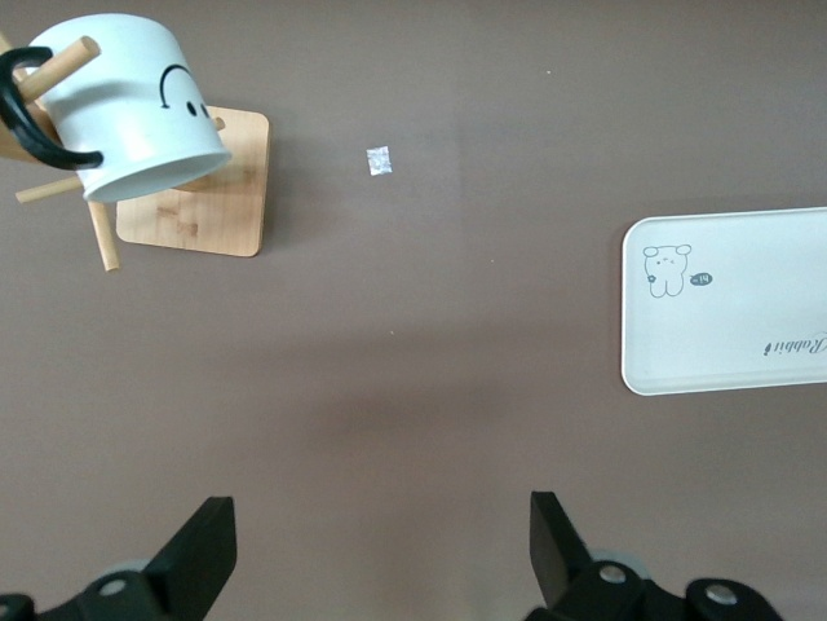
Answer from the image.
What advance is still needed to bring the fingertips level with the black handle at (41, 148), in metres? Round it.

That'd be 0.11 m.

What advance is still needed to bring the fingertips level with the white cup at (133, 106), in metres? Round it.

That'd be 0.14 m.

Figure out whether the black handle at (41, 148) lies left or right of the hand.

Pretty sure it's left.

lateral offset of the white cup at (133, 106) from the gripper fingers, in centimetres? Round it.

For the white cup at (133, 106): 16 cm to the left.

